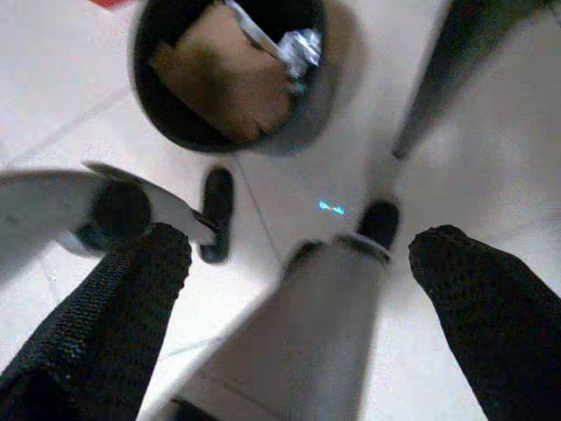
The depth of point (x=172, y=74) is 21.3 inches.
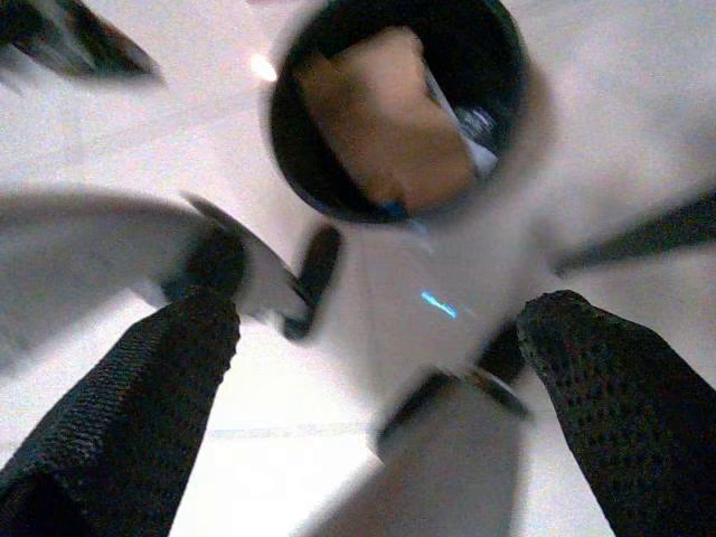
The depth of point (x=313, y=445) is 27.6 inches.
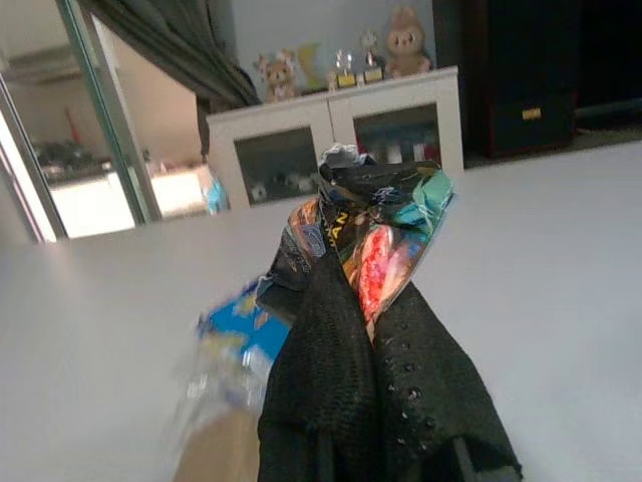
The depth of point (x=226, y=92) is 51.5 inches.
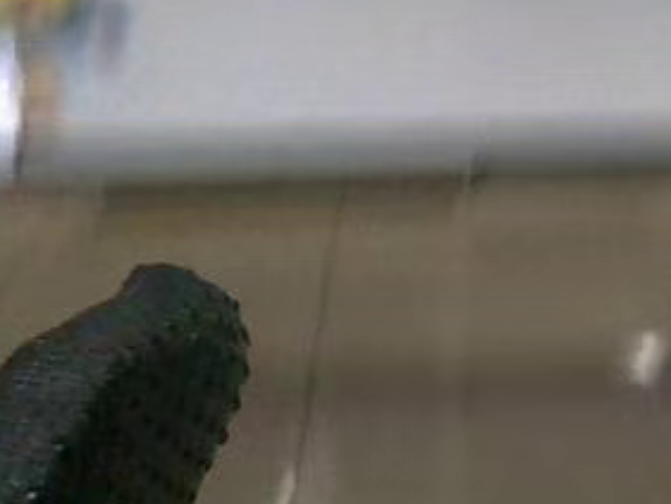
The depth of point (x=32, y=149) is 22.9 inches.
